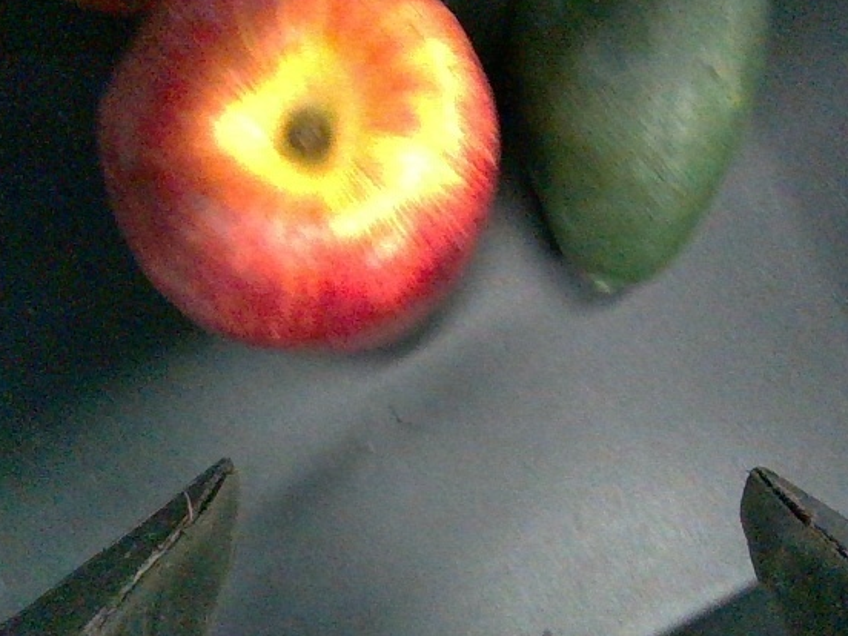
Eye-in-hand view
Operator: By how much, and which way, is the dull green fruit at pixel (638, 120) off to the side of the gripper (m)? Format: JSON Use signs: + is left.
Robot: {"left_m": -0.032}
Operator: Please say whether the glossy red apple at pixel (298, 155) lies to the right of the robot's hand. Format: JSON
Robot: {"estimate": false}
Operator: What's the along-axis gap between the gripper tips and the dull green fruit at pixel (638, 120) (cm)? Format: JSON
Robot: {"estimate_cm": 5.3}
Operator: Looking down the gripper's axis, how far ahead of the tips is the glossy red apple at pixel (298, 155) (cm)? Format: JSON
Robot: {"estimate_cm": 2.7}
